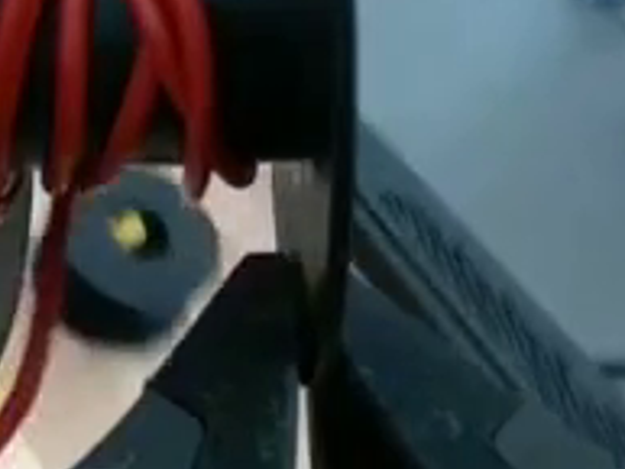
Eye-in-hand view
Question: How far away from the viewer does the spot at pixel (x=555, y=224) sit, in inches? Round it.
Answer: 76in.

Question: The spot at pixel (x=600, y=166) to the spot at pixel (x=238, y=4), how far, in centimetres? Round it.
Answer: 209cm.

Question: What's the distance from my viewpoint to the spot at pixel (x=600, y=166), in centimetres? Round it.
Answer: 211cm.

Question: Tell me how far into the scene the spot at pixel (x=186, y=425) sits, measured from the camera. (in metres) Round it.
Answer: 0.07m.

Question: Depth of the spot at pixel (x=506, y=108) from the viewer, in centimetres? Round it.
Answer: 209cm.

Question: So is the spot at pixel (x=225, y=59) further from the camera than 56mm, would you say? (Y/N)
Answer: Y.

